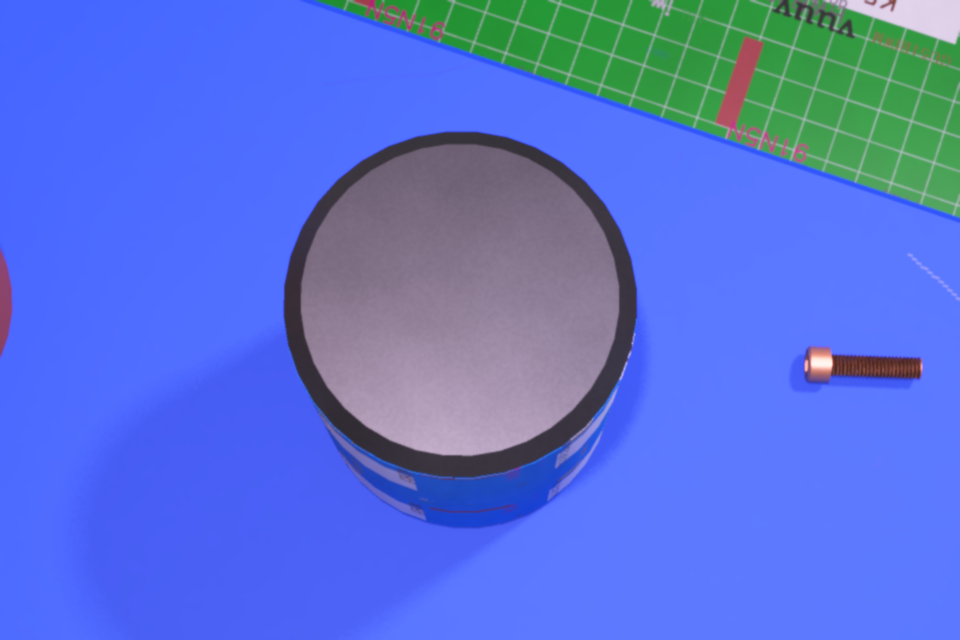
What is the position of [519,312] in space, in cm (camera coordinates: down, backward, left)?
(-0.2, -43.1, -0.8)

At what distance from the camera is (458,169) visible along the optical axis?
437mm

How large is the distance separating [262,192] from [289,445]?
0.068m

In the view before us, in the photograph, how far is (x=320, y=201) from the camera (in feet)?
1.442

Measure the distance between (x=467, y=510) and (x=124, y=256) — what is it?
123mm

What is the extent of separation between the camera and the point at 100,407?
0.539 meters

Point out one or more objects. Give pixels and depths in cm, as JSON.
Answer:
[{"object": "can", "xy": [461, 324], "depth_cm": 43.1}]

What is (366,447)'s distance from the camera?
42.9 cm

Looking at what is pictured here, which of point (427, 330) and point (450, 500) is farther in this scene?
point (450, 500)

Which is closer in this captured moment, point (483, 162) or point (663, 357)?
point (483, 162)

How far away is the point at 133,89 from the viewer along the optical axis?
0.556m

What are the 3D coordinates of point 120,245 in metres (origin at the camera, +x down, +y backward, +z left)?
(-0.020, -0.547, 0.094)

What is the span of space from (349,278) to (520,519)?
12.2 cm

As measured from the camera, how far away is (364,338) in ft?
1.411

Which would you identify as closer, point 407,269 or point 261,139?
point 407,269

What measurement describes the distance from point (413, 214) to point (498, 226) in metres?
0.018

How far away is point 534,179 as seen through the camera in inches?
17.19

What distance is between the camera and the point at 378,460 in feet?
1.420
